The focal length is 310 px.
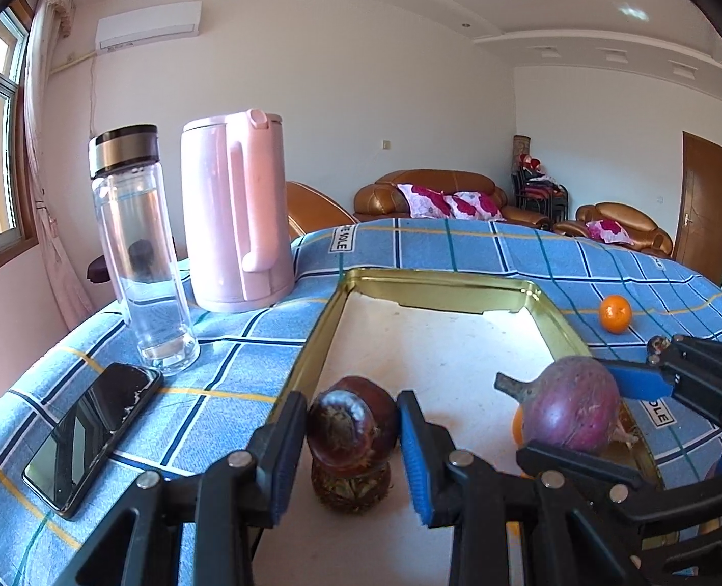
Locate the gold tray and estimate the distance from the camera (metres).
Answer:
(441, 278), 0.306 metres

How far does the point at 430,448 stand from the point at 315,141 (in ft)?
8.835

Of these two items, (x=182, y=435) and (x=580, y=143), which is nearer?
(x=182, y=435)

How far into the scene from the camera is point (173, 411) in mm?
190

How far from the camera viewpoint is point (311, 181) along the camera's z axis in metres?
2.502

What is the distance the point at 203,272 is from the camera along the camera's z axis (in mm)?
330

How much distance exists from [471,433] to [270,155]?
271 millimetres

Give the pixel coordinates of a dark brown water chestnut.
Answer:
[352,424]

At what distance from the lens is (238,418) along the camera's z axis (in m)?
0.189

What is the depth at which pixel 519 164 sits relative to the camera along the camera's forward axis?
3568 millimetres

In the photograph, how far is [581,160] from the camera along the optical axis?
3124 millimetres

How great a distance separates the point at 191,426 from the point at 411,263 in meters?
0.330

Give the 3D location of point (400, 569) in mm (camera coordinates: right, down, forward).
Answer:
(19, 121, 96)

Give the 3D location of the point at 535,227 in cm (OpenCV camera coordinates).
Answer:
(186.4, -73.6, 292.0)

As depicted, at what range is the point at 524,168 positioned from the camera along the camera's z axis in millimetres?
3489

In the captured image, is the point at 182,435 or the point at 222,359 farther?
the point at 222,359

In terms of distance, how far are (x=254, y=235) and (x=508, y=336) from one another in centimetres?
25.8

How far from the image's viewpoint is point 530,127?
11.861ft
